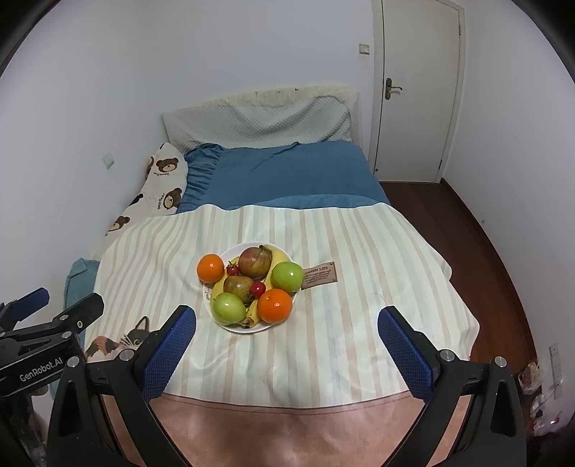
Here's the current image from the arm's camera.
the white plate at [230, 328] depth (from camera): 0.4 m.
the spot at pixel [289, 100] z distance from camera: 1.4 m.
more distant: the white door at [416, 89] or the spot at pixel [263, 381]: The white door at [416, 89].
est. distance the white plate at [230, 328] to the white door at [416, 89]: 2.1 m.
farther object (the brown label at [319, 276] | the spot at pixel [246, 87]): The spot at pixel [246, 87].
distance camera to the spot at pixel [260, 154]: 1.5 m.
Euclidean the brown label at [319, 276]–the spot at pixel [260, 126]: 1.5 m.
